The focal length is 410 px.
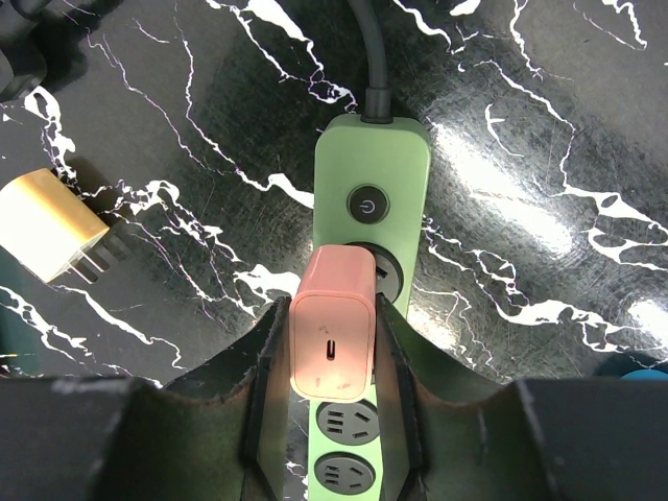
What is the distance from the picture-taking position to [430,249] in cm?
20.3

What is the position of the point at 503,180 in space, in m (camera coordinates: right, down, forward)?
(0.075, -0.034, 0.183)

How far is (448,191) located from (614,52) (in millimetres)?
81

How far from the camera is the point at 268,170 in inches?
7.73

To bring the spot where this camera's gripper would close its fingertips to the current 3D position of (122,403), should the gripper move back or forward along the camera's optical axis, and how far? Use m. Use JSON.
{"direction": "back", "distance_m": 0.109}

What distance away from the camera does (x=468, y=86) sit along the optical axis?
169 millimetres

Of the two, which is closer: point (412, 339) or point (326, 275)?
point (412, 339)

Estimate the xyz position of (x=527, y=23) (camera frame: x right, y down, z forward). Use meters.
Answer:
(0.073, -0.090, 0.156)

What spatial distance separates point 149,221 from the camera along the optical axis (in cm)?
21.8

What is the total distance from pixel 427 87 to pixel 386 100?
2.4 cm

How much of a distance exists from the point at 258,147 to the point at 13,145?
0.431 feet

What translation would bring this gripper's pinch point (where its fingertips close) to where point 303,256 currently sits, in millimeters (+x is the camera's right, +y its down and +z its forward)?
(-16, -19, 66)

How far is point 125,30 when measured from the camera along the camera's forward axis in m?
0.177

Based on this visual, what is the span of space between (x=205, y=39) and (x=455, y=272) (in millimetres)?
158

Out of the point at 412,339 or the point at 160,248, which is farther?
the point at 160,248

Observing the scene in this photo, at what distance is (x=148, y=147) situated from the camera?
0.654 ft

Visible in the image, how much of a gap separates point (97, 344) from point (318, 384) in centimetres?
19.5

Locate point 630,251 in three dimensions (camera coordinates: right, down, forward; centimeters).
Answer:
(13.8, -0.2, 19.0)

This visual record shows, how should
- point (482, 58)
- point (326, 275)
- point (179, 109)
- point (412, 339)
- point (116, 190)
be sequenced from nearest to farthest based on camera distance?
point (412, 339), point (326, 275), point (482, 58), point (179, 109), point (116, 190)

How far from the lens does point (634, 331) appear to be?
208 mm

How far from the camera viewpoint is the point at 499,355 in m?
0.226

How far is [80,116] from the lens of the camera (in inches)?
7.76

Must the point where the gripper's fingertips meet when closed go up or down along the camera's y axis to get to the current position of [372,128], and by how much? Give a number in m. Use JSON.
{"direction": "up", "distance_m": 0.067}

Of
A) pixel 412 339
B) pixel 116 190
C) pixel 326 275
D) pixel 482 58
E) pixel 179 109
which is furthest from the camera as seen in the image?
pixel 116 190

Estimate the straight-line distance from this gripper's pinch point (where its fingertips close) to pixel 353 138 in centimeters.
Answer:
6.5

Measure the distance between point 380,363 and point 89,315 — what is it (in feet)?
0.696

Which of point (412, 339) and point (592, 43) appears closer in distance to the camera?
point (412, 339)
